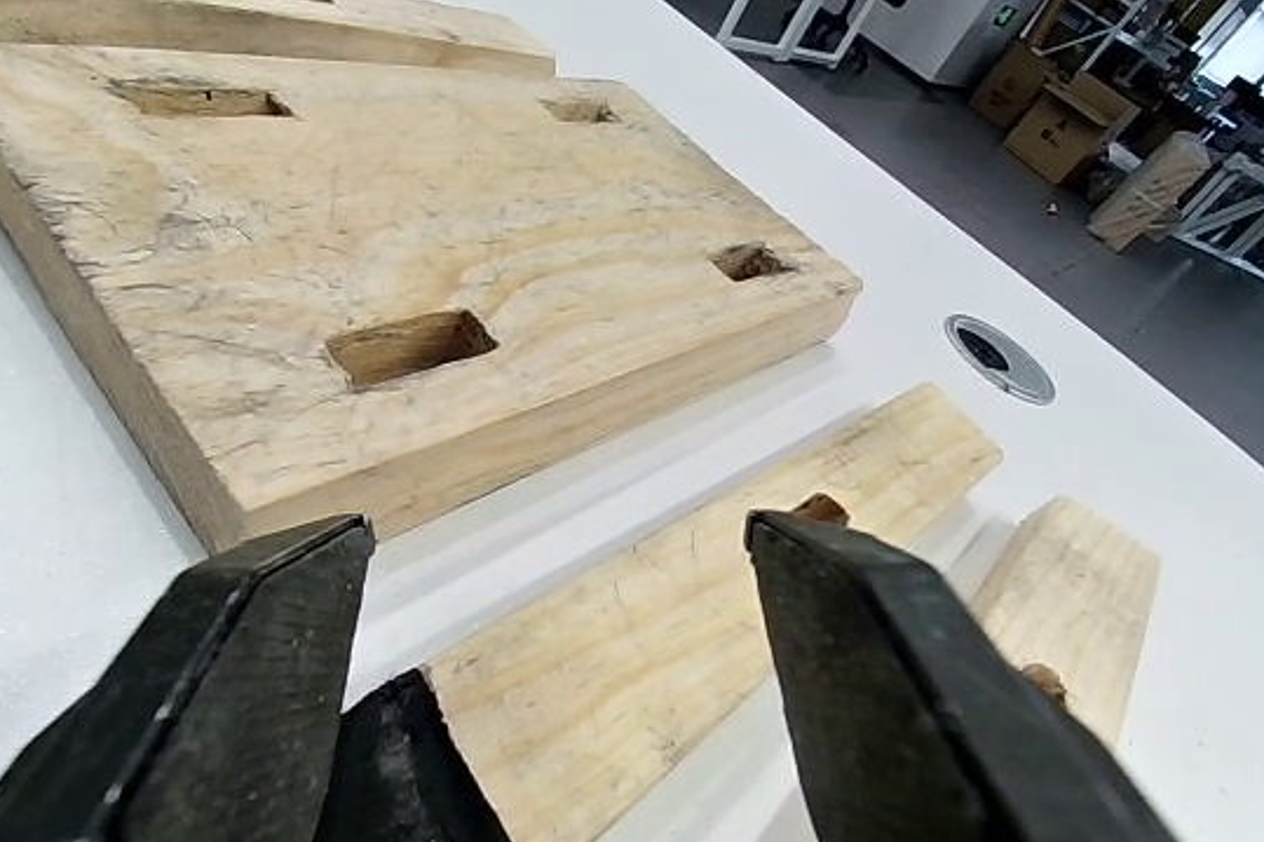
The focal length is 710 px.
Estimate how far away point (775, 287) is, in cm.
23.2
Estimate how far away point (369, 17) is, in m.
0.252
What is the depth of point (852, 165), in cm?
44.1
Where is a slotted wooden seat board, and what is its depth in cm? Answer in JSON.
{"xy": [371, 292], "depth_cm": 15.3}
